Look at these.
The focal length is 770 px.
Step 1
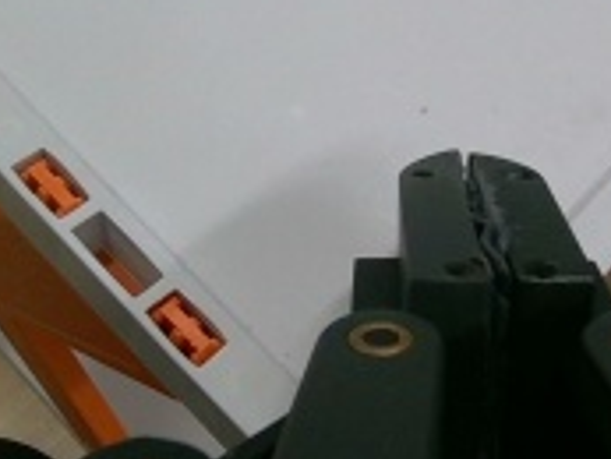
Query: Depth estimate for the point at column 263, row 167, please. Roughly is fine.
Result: Roughly 12 centimeters
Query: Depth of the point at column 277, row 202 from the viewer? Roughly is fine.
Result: Roughly 11 centimeters
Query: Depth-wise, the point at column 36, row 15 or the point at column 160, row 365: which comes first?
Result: The point at column 160, row 365
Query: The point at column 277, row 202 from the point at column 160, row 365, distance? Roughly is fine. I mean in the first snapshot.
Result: Roughly 3 centimeters
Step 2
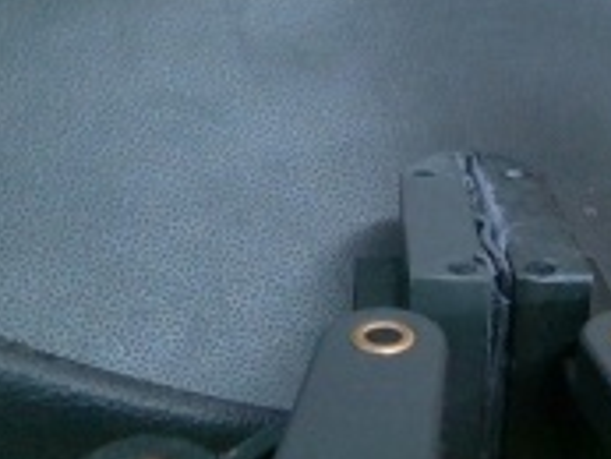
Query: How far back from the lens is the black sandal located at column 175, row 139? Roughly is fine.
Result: Roughly 11 centimeters
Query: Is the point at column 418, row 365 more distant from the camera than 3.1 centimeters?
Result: Yep
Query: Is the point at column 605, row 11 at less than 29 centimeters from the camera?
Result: Yep
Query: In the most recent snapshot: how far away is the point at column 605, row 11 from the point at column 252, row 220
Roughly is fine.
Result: Roughly 7 centimeters
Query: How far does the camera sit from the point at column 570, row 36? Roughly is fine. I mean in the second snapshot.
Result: Roughly 12 centimeters
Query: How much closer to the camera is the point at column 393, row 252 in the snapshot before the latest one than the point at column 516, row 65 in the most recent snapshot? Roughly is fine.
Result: 2 centimeters
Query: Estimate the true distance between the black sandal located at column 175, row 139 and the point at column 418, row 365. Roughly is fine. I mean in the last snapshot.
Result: Roughly 5 centimeters
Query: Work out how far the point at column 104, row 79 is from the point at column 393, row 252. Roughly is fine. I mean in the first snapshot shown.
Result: Roughly 5 centimeters
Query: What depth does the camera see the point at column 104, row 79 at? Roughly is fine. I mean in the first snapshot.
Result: Roughly 12 centimeters
